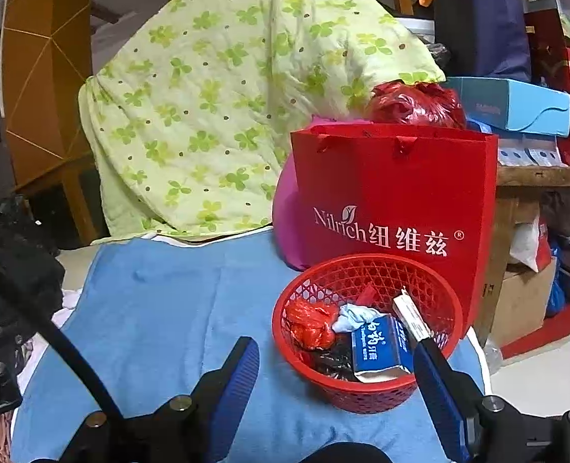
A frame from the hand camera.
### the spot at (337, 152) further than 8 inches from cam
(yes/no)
yes

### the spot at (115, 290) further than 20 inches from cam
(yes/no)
yes

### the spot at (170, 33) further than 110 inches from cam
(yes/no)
no

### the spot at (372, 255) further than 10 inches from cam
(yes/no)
yes

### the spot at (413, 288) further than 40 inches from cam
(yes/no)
no

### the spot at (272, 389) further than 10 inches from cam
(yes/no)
yes

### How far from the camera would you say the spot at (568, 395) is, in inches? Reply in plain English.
About 21.8 inches.

